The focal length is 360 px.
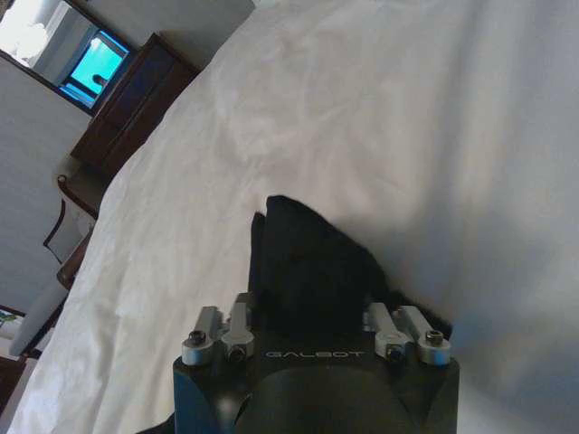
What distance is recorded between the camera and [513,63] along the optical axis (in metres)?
0.216

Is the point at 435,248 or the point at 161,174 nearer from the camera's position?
the point at 435,248

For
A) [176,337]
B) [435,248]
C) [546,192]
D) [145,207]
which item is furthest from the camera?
[145,207]

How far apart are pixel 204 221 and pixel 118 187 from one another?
89.4 cm

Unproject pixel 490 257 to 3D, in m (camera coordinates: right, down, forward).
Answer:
(0.098, 0.018, 0.169)

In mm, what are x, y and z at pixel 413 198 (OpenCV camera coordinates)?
(81, -14, 224)

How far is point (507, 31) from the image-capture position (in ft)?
0.762

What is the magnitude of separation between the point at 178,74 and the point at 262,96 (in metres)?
2.476

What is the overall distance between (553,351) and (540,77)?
151 mm

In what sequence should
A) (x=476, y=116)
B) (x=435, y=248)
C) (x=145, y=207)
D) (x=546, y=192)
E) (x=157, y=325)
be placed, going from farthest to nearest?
(x=145, y=207), (x=157, y=325), (x=476, y=116), (x=435, y=248), (x=546, y=192)

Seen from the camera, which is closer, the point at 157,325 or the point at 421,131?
the point at 421,131

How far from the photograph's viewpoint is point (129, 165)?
1301 mm

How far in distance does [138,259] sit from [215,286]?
270 millimetres

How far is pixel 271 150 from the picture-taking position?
0.438 metres

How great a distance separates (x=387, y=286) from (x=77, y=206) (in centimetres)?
303.0

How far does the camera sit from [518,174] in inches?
7.14

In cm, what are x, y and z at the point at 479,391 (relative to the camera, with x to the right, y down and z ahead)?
(8.3, 7.3, 15.1)

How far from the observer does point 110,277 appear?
623 mm

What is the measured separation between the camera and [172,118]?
1.139 m

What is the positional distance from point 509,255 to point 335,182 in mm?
162

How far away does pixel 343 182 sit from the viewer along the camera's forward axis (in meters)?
0.295

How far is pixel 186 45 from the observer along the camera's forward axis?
3058 mm
